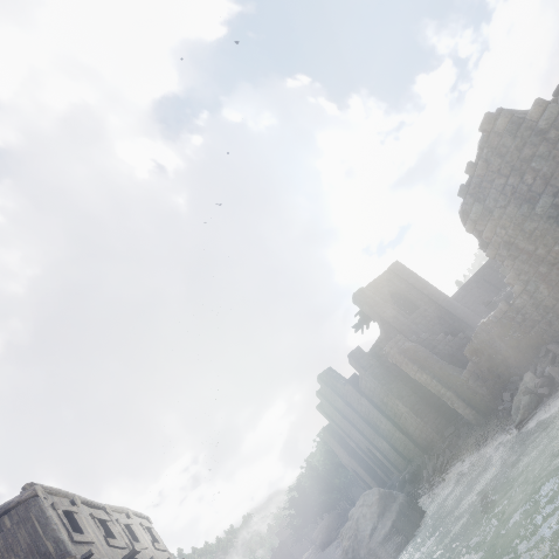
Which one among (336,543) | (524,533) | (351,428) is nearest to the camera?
(524,533)

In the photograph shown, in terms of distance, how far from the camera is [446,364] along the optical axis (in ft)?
71.6

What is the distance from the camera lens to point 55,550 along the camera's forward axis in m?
10.2

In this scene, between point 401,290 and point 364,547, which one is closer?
point 364,547

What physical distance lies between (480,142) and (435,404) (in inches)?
778

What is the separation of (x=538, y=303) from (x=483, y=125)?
7.34 meters

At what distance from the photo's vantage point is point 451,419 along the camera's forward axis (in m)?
25.4

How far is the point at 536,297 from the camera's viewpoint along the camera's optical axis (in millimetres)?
14440

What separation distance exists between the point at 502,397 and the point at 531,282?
785 cm

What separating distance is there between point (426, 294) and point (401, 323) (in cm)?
407

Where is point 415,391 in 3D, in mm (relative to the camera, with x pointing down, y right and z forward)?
(8582, 10427, 27173)

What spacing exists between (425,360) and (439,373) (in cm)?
112

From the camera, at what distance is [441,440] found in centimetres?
2480

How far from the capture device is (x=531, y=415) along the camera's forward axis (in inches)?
555

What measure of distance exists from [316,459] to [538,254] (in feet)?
184

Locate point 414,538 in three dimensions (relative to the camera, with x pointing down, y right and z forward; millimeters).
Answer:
(14593, 7617, 19451)

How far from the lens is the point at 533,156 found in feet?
39.9

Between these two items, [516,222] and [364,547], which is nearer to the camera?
[516,222]

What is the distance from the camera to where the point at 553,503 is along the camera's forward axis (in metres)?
8.46

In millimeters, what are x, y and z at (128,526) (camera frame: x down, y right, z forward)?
(10521, -6342, 15554)

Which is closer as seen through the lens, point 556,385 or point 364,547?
point 556,385

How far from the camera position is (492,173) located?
533 inches

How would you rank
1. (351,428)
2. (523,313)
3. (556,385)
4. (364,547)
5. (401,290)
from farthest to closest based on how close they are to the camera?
(351,428)
(401,290)
(364,547)
(523,313)
(556,385)
